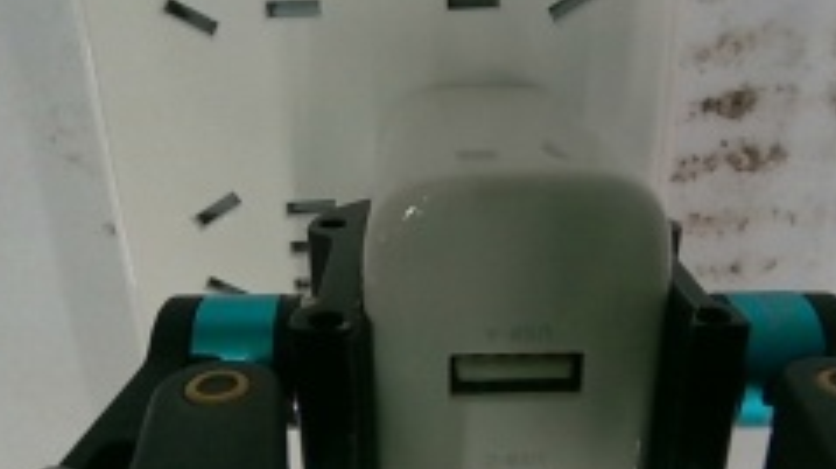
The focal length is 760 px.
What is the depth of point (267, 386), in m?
0.075
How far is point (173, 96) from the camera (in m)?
0.109
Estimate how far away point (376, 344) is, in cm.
8.5
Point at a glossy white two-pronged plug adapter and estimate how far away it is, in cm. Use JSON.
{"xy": [519, 239], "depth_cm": 8.0}
